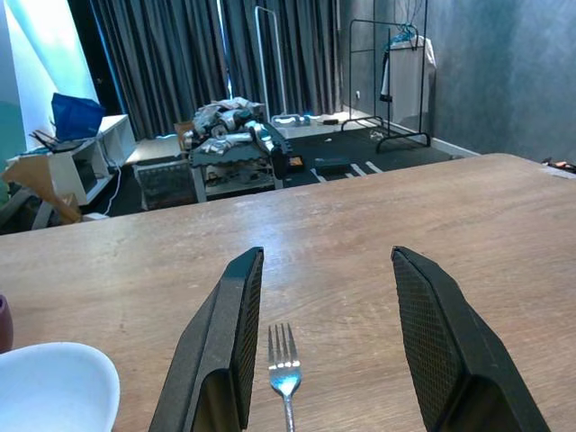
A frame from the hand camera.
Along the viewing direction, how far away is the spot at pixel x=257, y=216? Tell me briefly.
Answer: Depth: 56.2 centimetres.
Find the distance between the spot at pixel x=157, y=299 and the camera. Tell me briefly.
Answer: It's about 39.1 centimetres away.
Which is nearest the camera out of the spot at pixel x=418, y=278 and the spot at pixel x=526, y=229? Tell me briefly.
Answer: That would be the spot at pixel x=418, y=278.
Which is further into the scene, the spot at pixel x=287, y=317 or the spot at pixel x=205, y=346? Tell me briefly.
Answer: I'd go with the spot at pixel x=287, y=317.
